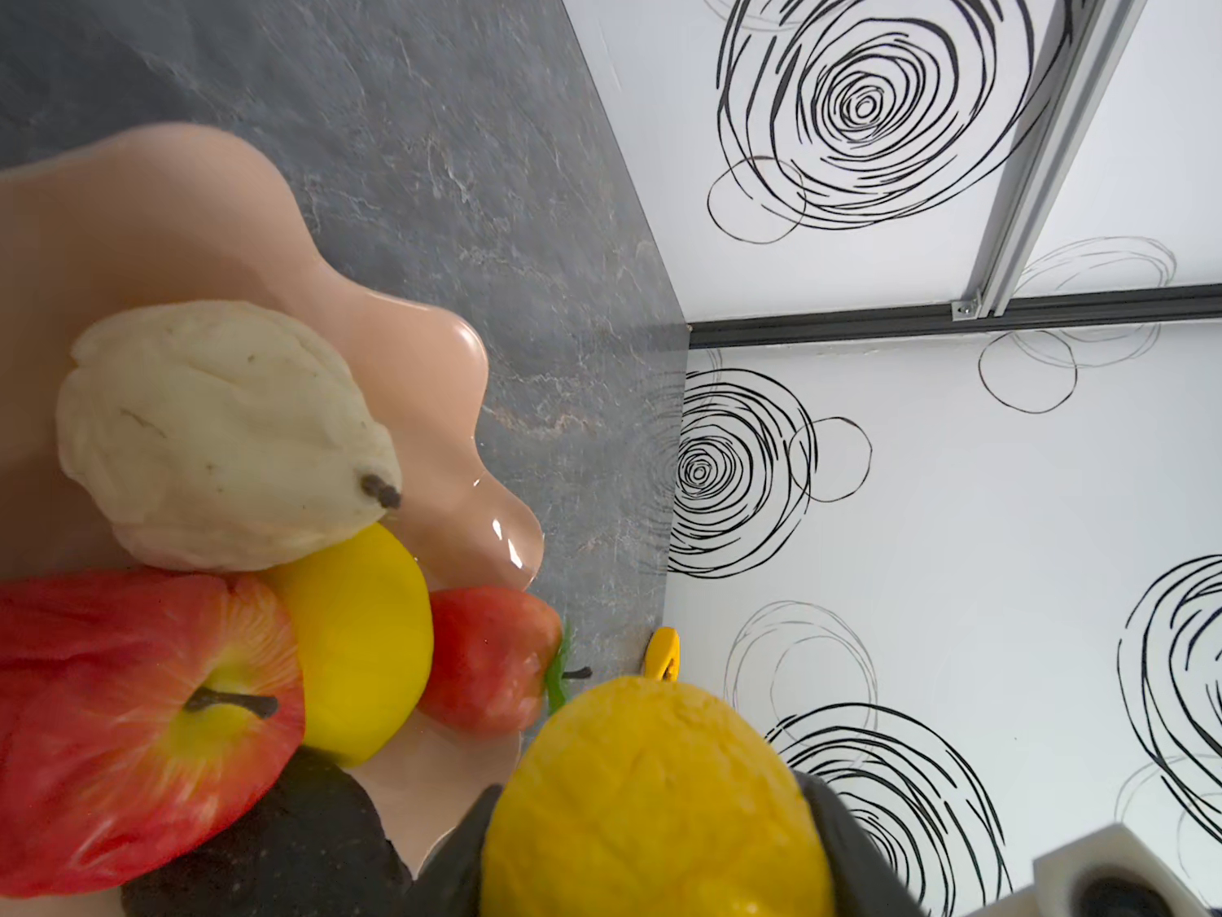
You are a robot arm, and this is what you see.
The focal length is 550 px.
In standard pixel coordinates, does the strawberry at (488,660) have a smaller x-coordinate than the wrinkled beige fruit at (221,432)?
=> no
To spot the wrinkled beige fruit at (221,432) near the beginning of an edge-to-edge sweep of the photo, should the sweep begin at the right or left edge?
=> left
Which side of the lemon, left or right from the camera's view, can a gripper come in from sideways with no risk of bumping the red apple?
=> right
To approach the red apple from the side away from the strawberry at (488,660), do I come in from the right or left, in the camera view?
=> left
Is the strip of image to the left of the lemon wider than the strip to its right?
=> no
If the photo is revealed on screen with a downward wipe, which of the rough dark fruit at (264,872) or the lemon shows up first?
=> the lemon
